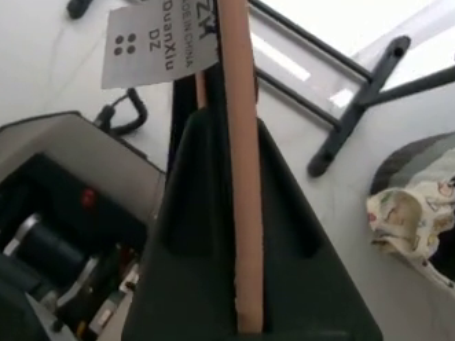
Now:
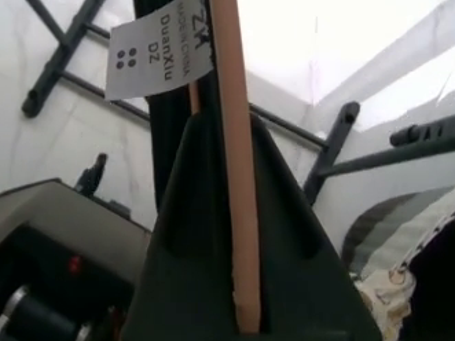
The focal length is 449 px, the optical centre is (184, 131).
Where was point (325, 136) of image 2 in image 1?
[370, 68]
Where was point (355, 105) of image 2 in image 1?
[405, 39]
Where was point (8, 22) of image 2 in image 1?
out of view
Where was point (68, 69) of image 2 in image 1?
out of view
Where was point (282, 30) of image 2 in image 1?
out of view
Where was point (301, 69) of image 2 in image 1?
out of view
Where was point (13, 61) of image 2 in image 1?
out of view
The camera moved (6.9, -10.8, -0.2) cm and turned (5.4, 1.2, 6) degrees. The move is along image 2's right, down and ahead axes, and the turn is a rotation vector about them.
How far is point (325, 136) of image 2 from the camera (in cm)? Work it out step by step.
Same point in image 1: (370, 68)
Lens distortion: small
Without the rotation = (370, 68) rotated by (-5.4, -1.2, -6) degrees = (352, 93)
Parallax in y = 93 - 136 = -43 px
Pixels from centre = 93 - 131 = -38 px
Depth = (focal length * move down - pixels from centre * move ahead) / parallax = (449 * (-10.8) - (-38) * (-0.2)) / (-43) = (-4849.2 - 7.6) / (-43) = -4856.8 / (-43) = 112.9 cm
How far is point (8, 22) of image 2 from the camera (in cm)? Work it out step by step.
Same point in image 1: out of view, so can't triangulate
Estimated depth: about 116.2 cm
